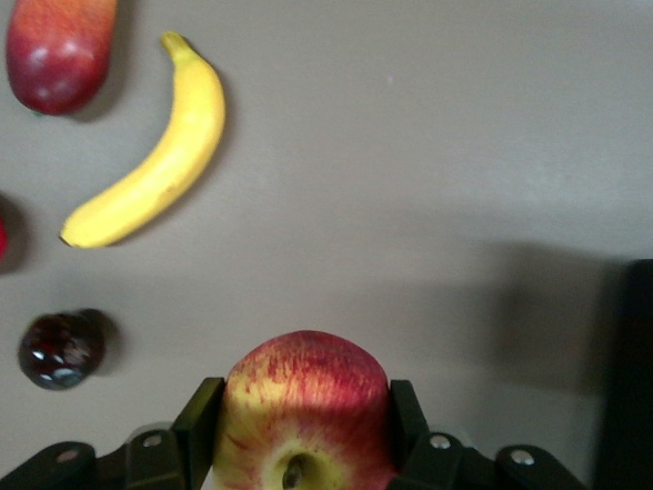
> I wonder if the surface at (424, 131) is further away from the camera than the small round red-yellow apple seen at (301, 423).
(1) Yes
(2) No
(1)
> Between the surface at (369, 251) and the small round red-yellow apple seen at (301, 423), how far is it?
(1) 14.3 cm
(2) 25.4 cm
(2)
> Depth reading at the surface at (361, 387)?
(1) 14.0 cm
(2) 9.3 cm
(1)
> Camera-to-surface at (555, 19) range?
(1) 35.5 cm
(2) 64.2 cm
(1)
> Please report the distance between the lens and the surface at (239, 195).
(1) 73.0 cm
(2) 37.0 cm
(2)
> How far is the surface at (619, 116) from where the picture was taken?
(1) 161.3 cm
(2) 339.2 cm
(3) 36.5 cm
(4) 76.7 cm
(3)
